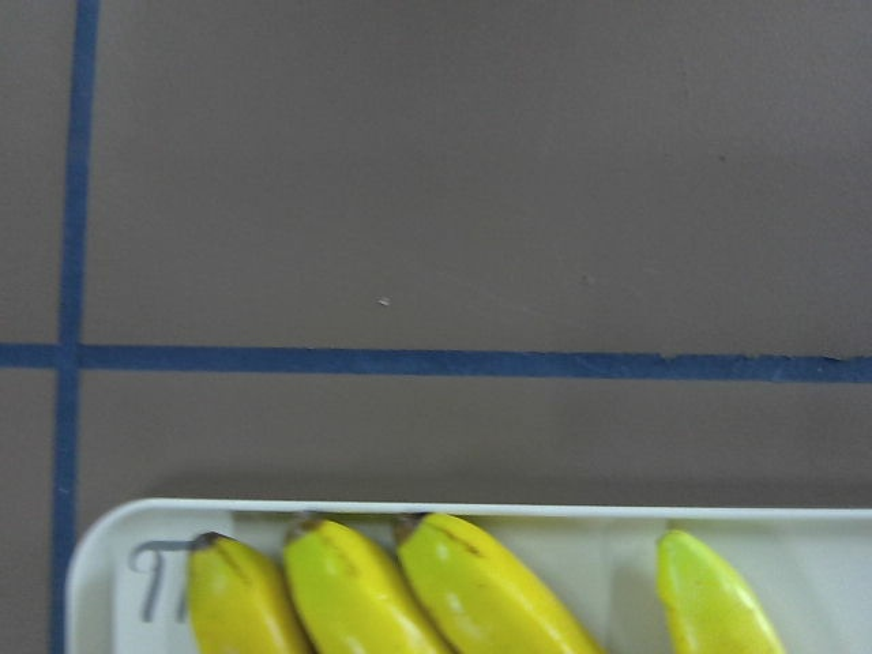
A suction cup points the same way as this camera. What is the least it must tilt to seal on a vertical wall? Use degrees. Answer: 83
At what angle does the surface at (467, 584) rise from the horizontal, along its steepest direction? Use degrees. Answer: 13
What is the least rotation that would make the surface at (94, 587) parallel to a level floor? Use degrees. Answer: 41
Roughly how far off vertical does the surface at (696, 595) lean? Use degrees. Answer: 66
